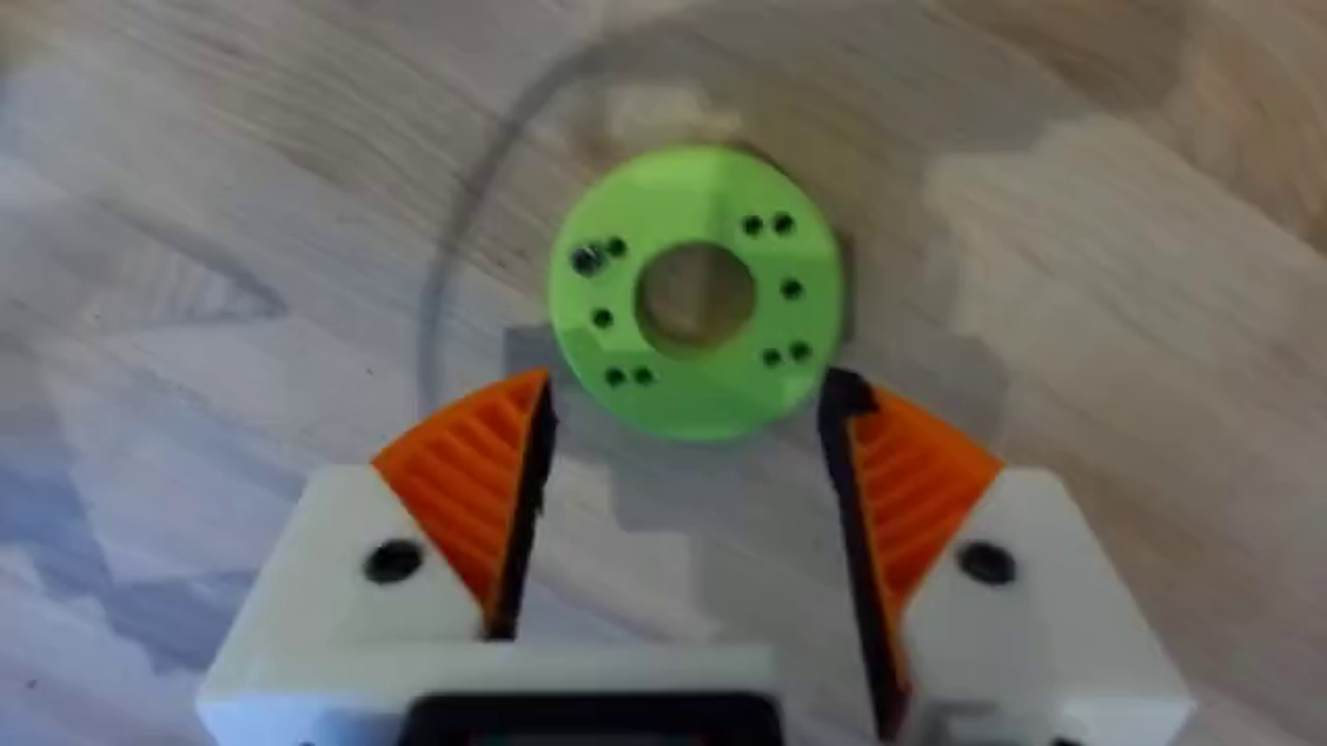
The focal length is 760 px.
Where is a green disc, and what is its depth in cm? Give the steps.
Pixel: (689, 195)
Endpoints: (550, 294), (842, 294)
Span in the image = 842 - 550 = 292 px
Actual span: about 8.6 cm
Distance = focal length * actual span / span in the image = 760 * 8.6 / 292 = 22.4 cm
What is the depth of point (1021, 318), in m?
0.240
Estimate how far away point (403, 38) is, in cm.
22.1
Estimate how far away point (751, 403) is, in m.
0.233
